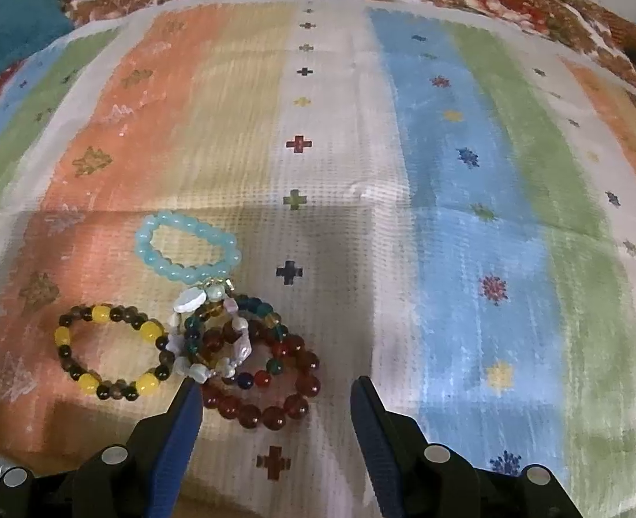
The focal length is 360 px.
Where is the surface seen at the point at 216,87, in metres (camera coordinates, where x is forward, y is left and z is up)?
(0.316, 0.096, 0.174)

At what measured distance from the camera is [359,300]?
209 mm

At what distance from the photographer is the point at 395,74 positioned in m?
0.330

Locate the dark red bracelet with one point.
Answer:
(276, 398)

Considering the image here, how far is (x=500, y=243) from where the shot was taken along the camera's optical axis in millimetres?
234

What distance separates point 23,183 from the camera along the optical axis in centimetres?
25.9

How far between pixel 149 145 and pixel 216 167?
7.5 centimetres

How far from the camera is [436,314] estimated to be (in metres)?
0.206

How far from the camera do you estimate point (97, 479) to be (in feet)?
0.179

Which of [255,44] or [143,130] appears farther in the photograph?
[255,44]

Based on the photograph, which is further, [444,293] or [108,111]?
[108,111]

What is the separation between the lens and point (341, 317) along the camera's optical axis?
0.669 ft

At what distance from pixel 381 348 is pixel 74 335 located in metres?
0.197

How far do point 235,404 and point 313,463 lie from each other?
53 mm

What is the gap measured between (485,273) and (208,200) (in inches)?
7.85

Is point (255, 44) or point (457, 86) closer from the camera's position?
point (457, 86)

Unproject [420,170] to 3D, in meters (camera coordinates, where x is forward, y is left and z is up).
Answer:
(0.261, -0.079, 0.069)

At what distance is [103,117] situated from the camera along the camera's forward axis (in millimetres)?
300
